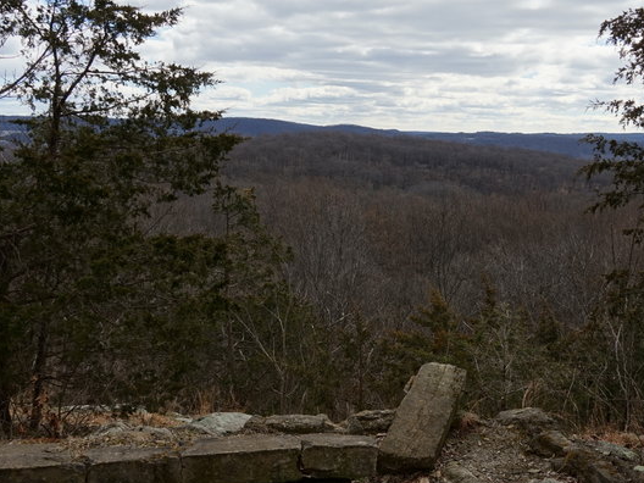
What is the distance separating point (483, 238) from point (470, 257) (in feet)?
22.9

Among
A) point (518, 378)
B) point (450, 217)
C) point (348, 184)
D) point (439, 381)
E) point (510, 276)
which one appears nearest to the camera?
point (439, 381)

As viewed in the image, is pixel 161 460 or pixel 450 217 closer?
pixel 161 460

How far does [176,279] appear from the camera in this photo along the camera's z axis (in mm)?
7248

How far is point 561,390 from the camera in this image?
907 cm

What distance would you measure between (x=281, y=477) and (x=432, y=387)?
82.4 inches

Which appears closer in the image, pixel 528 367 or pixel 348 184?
pixel 528 367

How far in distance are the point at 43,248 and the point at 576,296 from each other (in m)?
23.0

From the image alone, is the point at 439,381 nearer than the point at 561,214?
Yes

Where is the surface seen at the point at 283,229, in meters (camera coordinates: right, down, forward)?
(-1.99, -0.60, 33.26)

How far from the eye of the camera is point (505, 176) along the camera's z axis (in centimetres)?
7469

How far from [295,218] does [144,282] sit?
27520 millimetres

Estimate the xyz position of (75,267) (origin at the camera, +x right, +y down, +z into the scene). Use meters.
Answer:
(-2.61, 0.28, 6.83)

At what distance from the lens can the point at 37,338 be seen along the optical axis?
281 inches

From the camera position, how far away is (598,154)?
22.8 ft

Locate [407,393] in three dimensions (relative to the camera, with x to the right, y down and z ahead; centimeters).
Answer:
(83, 145, 591)

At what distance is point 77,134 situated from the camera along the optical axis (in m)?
7.36

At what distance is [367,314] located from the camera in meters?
26.1

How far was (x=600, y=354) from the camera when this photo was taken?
9.83 meters

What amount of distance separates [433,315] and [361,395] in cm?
423

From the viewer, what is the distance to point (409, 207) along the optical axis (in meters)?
50.5

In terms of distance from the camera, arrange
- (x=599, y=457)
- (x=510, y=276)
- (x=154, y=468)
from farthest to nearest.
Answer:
(x=510, y=276), (x=599, y=457), (x=154, y=468)

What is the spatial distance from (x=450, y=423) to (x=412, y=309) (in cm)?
2551
